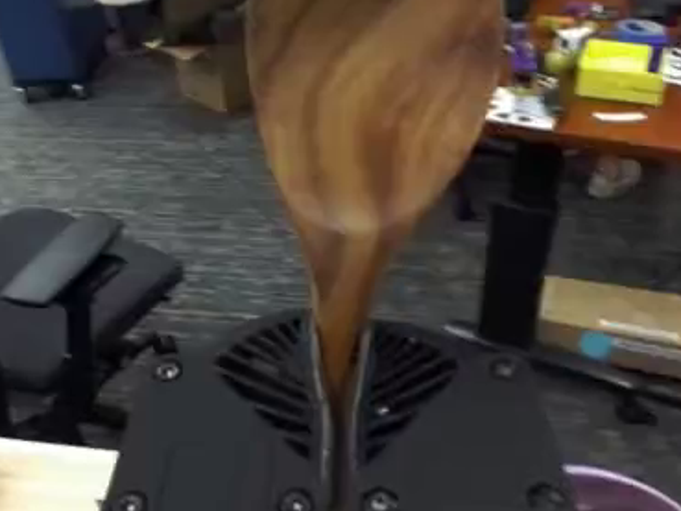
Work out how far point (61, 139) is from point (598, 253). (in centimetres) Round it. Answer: about 231 cm
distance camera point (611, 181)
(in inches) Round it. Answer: about 97 in
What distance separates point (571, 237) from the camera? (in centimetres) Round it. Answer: about 232 cm
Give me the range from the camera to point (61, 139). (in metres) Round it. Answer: about 3.03 m
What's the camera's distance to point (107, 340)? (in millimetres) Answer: about 1316 mm
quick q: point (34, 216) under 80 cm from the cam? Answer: no
